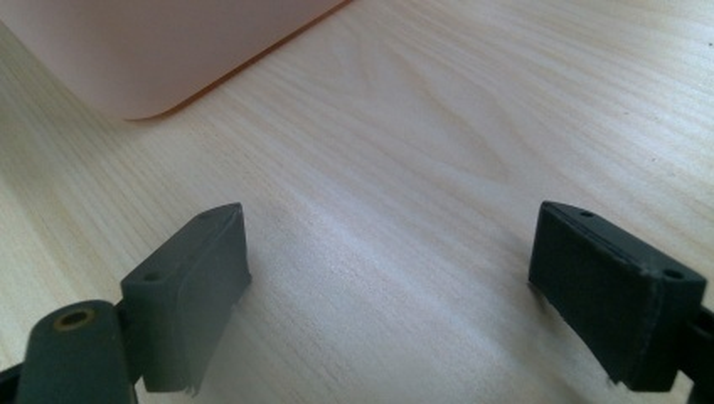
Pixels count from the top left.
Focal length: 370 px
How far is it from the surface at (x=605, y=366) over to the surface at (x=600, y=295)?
0.013 m
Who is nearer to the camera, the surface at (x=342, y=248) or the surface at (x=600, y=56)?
the surface at (x=342, y=248)
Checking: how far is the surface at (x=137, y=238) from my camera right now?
0.110 m
